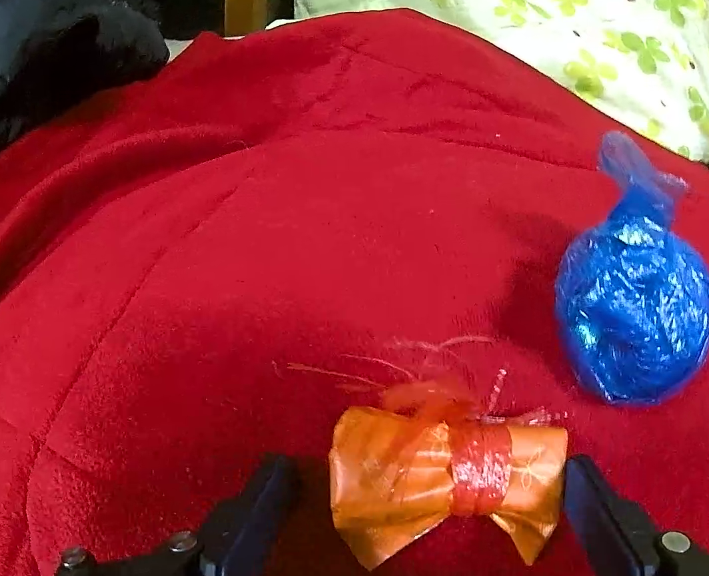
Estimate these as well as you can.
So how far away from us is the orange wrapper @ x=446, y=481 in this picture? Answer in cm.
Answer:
9.2
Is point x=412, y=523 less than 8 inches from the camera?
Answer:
yes
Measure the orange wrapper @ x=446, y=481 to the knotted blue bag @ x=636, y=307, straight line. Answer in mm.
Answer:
80
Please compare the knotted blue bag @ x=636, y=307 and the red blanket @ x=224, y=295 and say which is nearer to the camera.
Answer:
knotted blue bag
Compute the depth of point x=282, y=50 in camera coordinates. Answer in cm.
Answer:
34.6
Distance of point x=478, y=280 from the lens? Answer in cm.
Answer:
18.4
